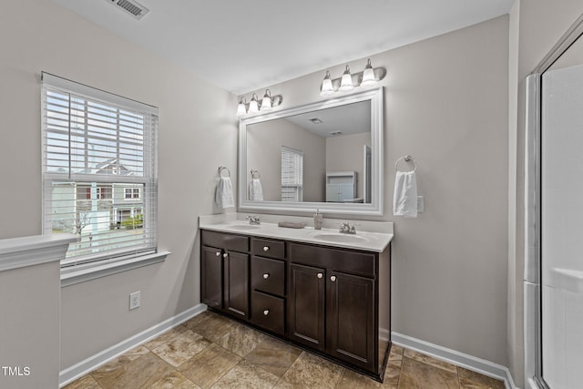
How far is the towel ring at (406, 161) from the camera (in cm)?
190.8
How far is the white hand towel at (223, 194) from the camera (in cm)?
261.9
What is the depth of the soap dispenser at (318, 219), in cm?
225.8
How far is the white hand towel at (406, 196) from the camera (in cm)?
181.7
